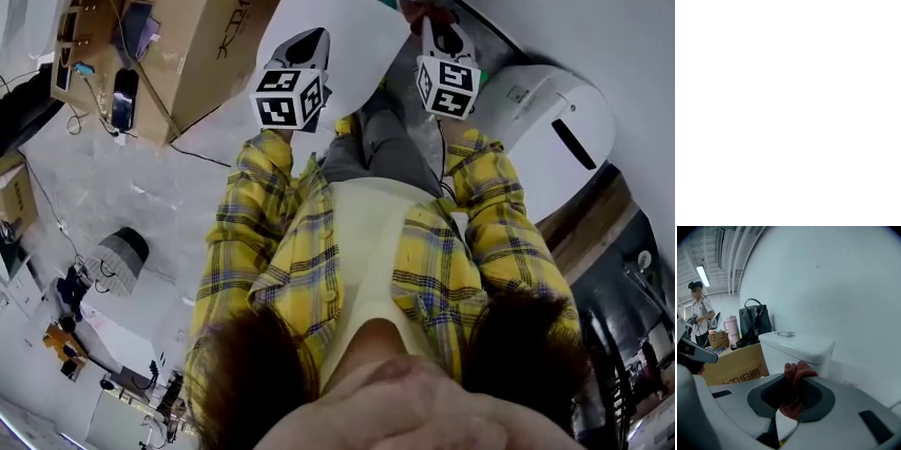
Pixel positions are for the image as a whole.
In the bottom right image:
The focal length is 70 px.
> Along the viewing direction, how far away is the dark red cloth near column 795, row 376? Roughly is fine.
9 centimetres
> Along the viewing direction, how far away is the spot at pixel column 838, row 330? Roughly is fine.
24 centimetres
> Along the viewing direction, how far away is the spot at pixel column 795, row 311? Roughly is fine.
39 centimetres
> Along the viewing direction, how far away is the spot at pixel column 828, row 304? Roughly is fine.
24 centimetres
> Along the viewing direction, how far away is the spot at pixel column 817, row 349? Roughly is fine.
14 centimetres
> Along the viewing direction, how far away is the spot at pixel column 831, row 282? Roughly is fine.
20 centimetres
